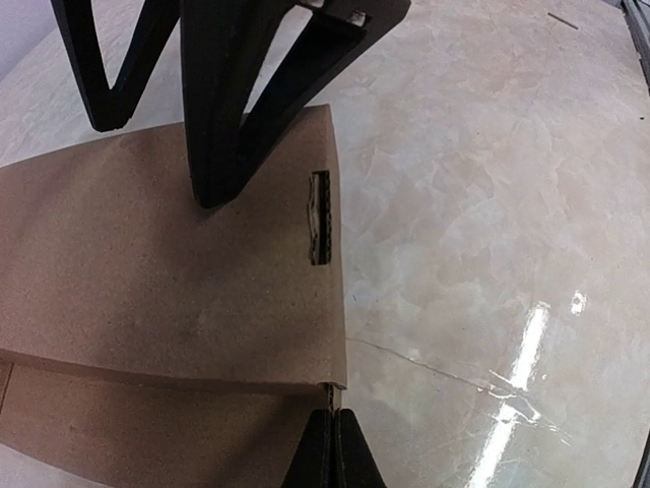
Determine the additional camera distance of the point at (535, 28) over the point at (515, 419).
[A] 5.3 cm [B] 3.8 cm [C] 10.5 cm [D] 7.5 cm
[C] 10.5 cm
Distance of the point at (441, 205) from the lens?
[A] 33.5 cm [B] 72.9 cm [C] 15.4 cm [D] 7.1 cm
[C] 15.4 cm
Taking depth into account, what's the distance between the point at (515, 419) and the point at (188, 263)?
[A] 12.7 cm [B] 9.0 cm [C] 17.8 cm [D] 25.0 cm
[A] 12.7 cm
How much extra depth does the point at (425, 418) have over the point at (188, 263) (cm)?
2.0 cm
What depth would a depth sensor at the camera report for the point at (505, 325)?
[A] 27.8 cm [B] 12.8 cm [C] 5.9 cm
[B] 12.8 cm
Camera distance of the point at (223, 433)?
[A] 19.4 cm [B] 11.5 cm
[B] 11.5 cm
